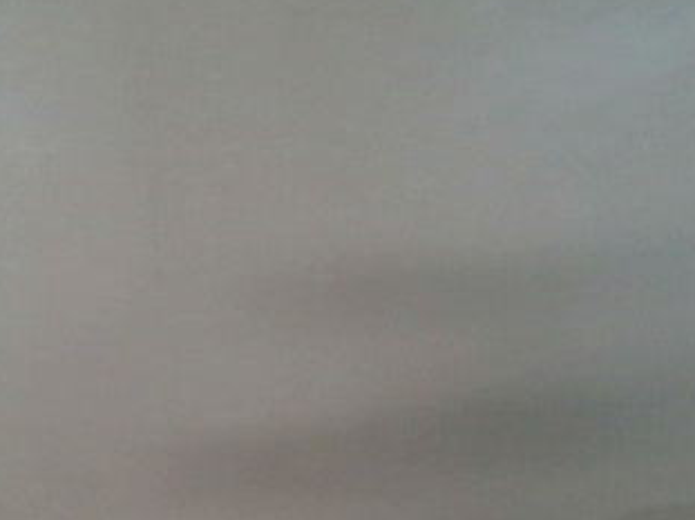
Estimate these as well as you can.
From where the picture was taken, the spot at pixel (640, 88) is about 43.1 centimeters away.
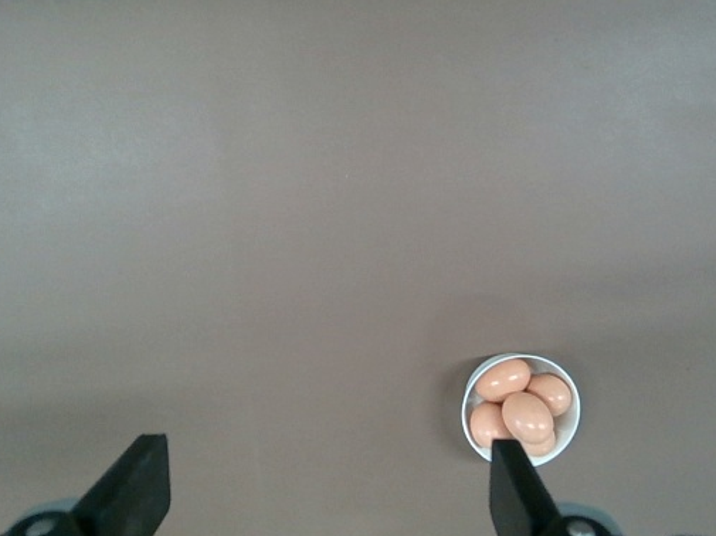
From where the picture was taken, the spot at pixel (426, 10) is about 53.3 centimeters away.
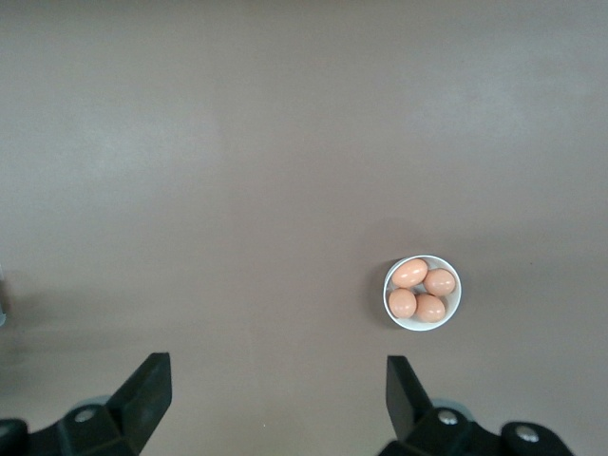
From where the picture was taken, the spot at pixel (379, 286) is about 59.3 centimeters away.
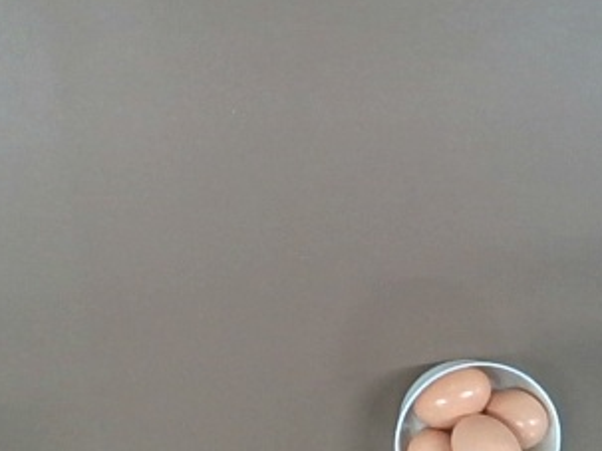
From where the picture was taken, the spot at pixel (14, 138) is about 55.0 centimeters away.
